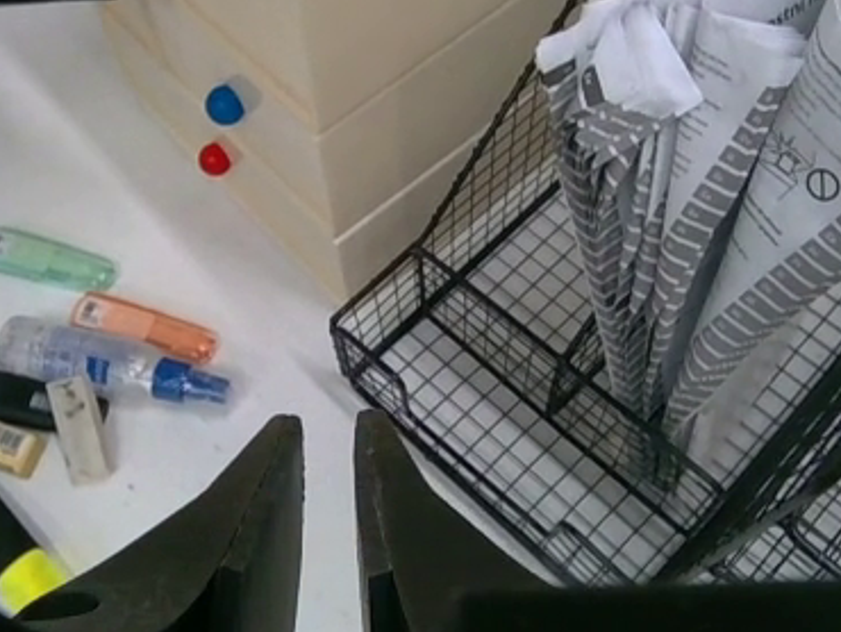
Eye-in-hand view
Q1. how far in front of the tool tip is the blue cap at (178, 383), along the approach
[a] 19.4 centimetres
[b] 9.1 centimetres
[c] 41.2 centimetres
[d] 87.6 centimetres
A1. [a]

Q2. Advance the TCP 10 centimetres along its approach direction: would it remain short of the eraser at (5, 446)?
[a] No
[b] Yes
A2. [b]

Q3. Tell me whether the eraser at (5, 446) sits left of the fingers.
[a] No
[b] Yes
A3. [b]

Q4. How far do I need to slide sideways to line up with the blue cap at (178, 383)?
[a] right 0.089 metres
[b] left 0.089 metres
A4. [b]

